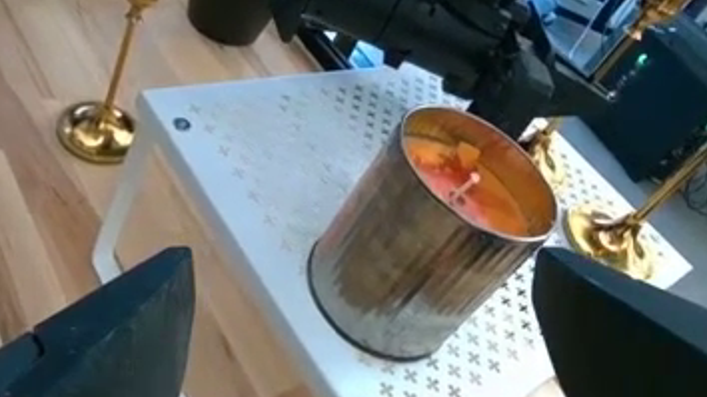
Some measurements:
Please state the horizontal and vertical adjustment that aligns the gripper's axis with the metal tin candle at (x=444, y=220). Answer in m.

Right by 0.036 meters; down by 0.049 meters

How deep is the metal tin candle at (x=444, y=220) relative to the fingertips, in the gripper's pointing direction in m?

0.119 meters

